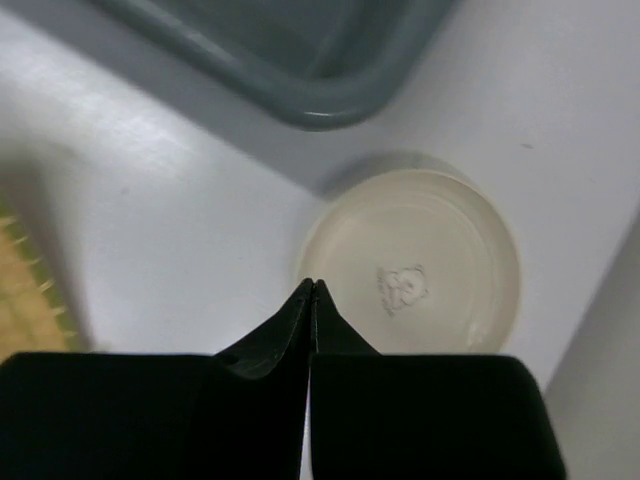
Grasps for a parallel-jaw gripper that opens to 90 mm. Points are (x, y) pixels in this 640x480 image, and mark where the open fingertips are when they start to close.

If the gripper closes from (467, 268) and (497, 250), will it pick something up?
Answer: No

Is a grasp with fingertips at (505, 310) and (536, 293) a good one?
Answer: No

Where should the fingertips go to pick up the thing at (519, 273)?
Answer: [[476, 245], [523, 213]]

